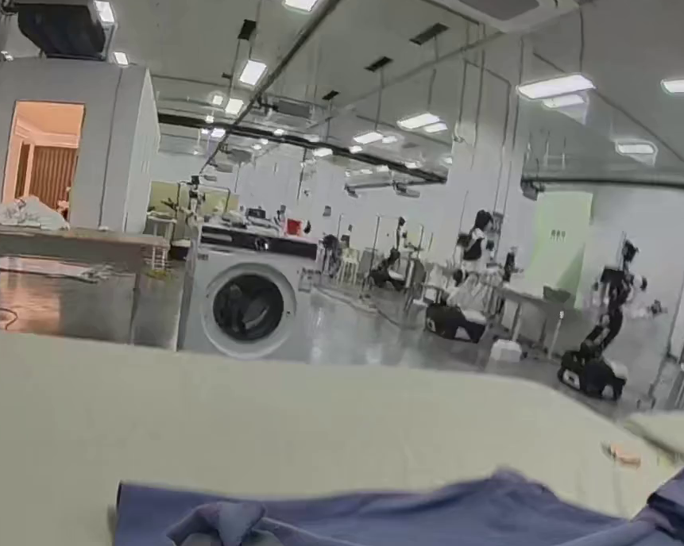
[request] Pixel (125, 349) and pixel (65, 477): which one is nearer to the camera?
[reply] pixel (65, 477)
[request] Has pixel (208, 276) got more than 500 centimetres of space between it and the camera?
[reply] no
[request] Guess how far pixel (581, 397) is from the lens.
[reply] 386.0 centimetres
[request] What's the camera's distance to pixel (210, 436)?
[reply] 59.8 centimetres
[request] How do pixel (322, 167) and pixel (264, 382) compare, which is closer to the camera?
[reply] pixel (264, 382)
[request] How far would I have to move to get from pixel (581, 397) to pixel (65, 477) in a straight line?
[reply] 442.3 centimetres
